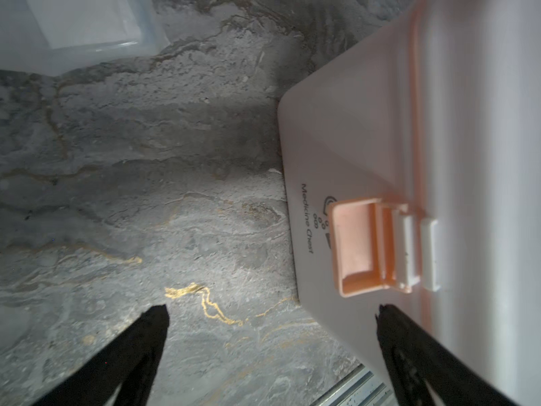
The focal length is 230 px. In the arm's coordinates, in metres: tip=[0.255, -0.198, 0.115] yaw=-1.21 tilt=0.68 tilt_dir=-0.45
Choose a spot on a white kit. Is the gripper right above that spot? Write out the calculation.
White kit: at (481, 141)
Where the gripper would land: (210, 255)
Error right in the image ≈ 0.063 m
Error up in the image ≈ 0.068 m
Image right, in the arm's axes = (cos(yaw), sin(yaw)) = (cos(-1.21), sin(-1.21)) = (0.353, -0.936)
Image up, in the arm's axes = (-sin(yaw), cos(yaw)) = (0.936, 0.353)
Move = error right × image right + error up × image up = 0.063 × (0.353, -0.936) + 0.068 × (0.936, 0.353) = (0.086, -0.035) m
New position = tip + move = (0.255, -0.198) + (0.086, -0.035) = (0.341, -0.233) m
Length of the move = √(0.086² + (-0.035)²) = 0.093 m
Lined up (within 0.02 m)? 0.093 ≥ 0.02, so no
